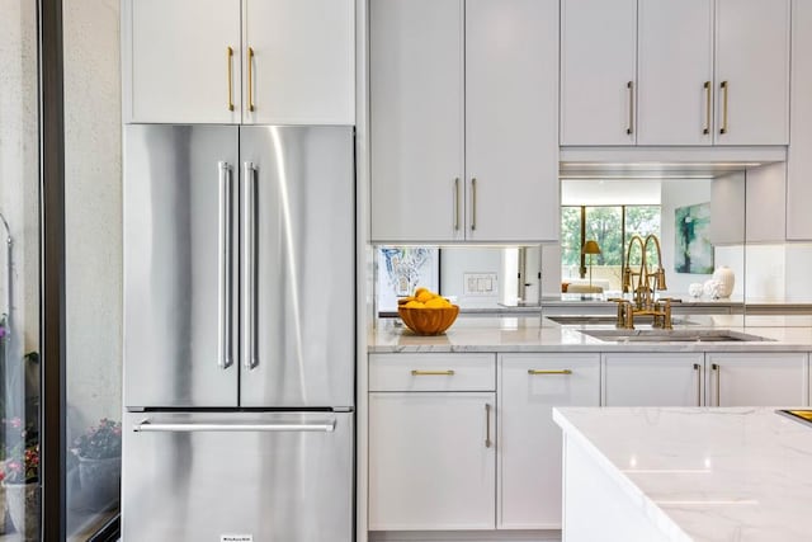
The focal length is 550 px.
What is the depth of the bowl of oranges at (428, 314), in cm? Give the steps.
Opposite edges: (397, 311), (459, 311)
True size ≈ 28.1 cm
Apparent size = 459 - 397 = 62 px
Depth = focal length × true size / apparent size = 550 × 28.1 / 62 = 249.3 cm
